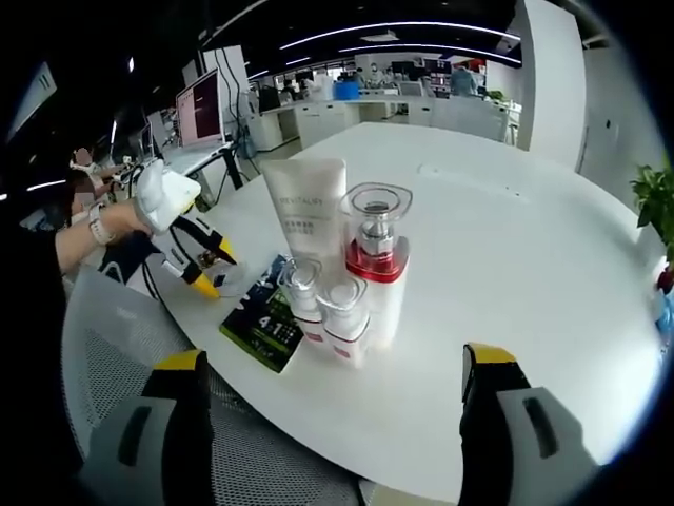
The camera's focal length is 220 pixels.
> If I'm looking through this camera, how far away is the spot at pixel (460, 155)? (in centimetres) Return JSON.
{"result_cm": 57.6}
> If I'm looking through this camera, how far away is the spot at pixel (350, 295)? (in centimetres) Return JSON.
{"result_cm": 13.2}
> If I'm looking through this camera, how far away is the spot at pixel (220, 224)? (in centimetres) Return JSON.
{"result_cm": 45.2}
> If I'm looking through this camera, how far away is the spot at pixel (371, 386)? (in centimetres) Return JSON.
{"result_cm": 18.6}
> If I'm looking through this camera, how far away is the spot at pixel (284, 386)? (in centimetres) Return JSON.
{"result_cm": 19.5}
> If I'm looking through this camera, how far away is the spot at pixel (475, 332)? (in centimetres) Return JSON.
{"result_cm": 20.3}
